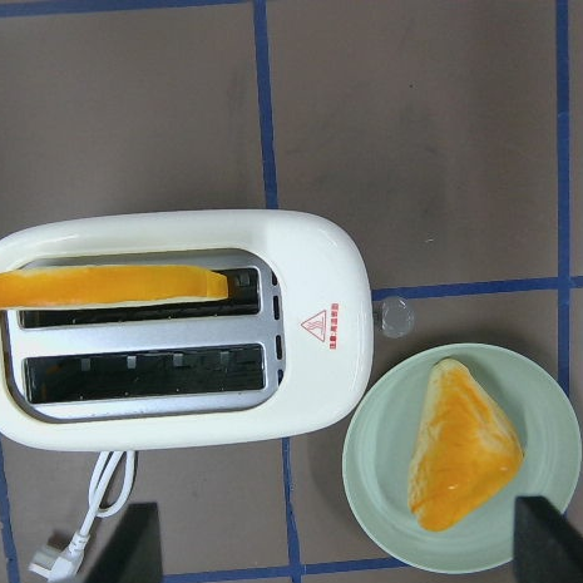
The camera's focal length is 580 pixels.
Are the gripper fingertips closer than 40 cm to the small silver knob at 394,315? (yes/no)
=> yes
